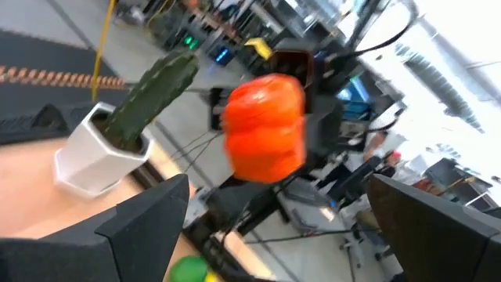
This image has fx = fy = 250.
Q1. To set a sponge in the opposite half of the image from the white pot located at [92, 164], should the robot put it in the left or right half?
A1. right

Q2. Were the green cactus located at [166, 79] moved across to the gripper's other side, would it appear right of the gripper in the image?
A2. yes

Q3. Suppose the gripper grabbed at its current spot and missed the green cactus located at [166, 79]; from the camera's view, was the green cactus located at [166, 79] to the right or left of the miss?
A3. left

